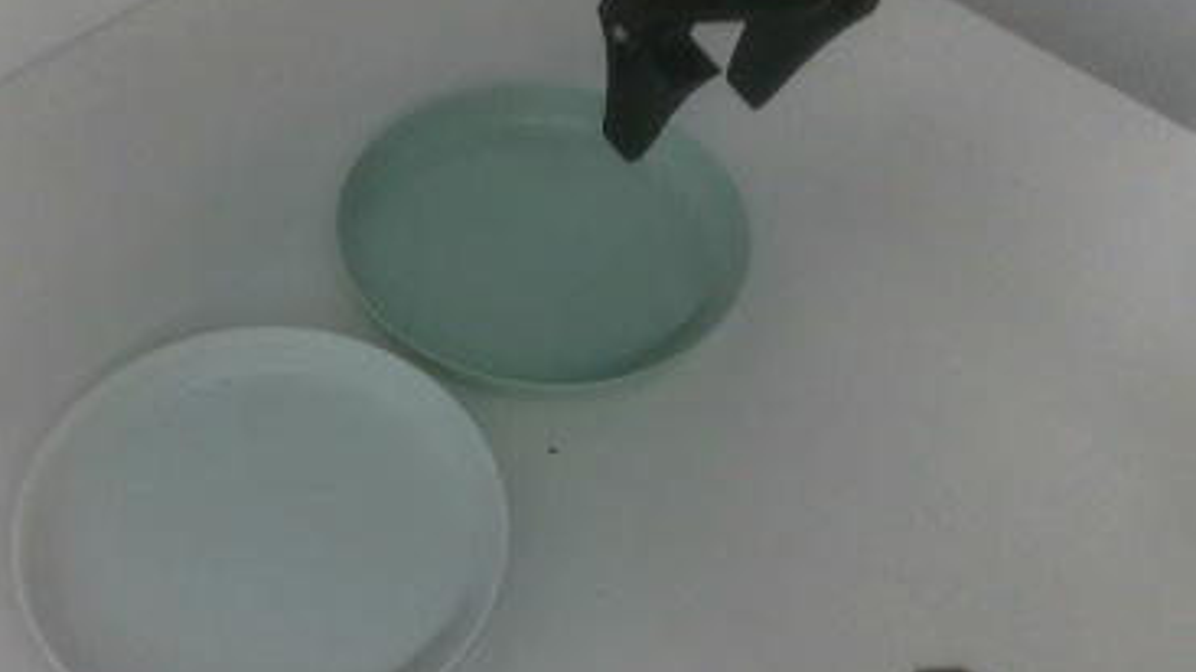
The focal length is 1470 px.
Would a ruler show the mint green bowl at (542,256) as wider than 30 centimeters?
no
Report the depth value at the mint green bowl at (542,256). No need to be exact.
66 centimeters
